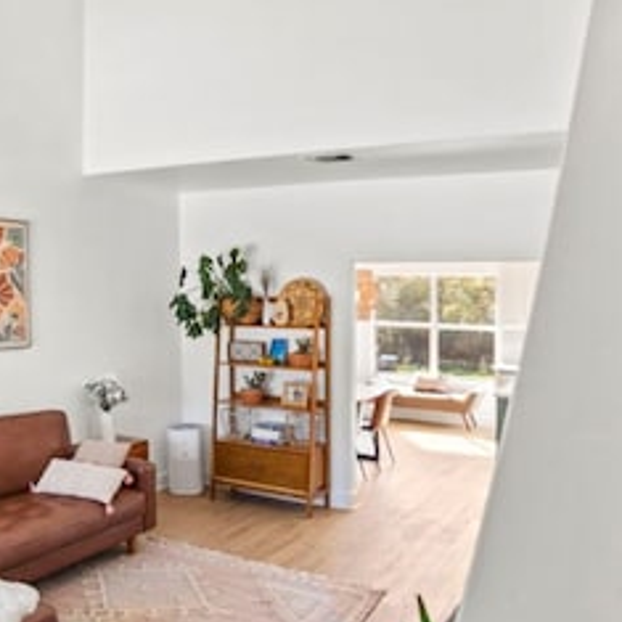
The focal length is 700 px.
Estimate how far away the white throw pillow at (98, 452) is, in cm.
429.3
